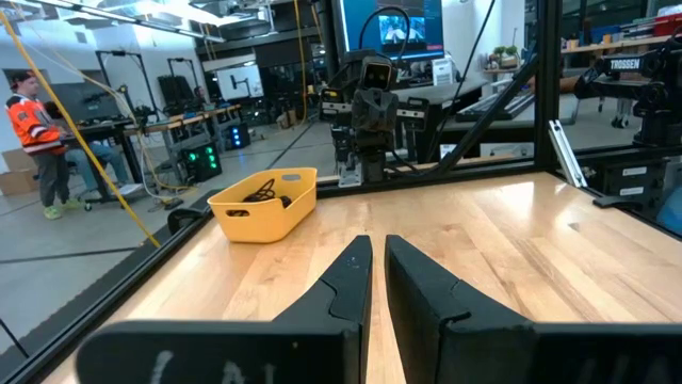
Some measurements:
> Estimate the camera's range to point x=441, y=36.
1.5 metres
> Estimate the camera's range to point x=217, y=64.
5.4 metres
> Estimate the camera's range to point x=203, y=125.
5.2 metres
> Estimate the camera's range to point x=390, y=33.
1.2 metres
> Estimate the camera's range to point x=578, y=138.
3.8 metres
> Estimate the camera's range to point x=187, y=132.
4.8 metres
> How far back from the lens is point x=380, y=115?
0.5 metres
